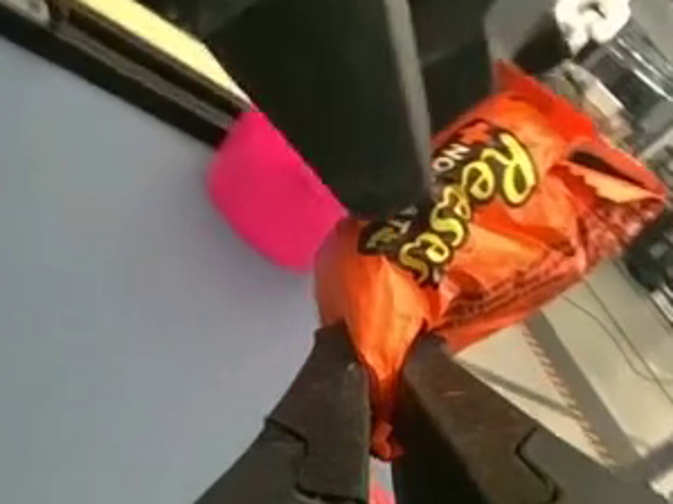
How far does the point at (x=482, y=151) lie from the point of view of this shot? ~11 cm
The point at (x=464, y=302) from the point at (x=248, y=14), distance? ~5 cm
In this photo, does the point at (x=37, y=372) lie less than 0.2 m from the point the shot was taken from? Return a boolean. false
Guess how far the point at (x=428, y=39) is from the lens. ~16 cm
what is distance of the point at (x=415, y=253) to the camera ~11 cm
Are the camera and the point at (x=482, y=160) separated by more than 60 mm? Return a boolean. true
